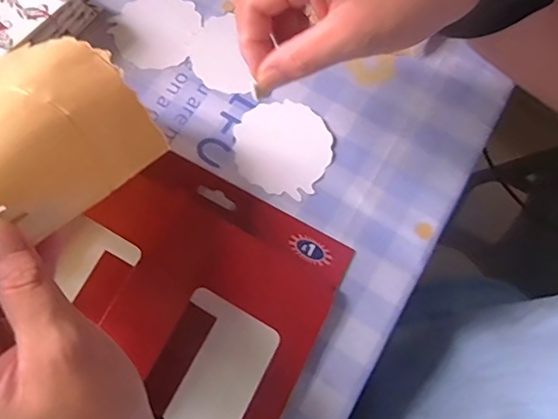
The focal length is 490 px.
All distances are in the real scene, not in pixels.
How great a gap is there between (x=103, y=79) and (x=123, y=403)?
161mm

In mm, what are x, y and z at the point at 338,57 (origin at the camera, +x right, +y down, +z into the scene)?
(28, -76, 238)

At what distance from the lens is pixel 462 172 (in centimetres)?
36.1

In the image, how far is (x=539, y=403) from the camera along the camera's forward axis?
26.4 centimetres

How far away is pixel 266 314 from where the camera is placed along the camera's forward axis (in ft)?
1.010

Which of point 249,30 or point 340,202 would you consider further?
point 340,202

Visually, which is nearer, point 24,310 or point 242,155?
point 24,310

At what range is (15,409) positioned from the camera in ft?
0.569

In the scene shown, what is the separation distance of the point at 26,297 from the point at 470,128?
317 mm

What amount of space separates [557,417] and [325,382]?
0.117m

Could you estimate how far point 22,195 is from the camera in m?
0.201

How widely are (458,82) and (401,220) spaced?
11.7 cm

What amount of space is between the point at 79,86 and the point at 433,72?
26.2cm

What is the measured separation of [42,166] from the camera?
211mm

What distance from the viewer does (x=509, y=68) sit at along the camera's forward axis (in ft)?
1.000

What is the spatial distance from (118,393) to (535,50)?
27.4cm

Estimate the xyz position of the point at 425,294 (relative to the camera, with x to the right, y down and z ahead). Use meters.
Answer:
(0.141, 0.080, 0.526)

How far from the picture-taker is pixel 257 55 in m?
0.259

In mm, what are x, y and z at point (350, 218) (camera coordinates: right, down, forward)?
(46, 4, 345)

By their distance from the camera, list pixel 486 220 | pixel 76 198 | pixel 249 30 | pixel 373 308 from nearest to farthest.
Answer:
pixel 76 198 < pixel 249 30 < pixel 373 308 < pixel 486 220

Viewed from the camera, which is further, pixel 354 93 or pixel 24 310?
pixel 354 93

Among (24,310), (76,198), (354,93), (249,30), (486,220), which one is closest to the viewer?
(24,310)

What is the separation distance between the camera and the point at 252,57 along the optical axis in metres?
0.259
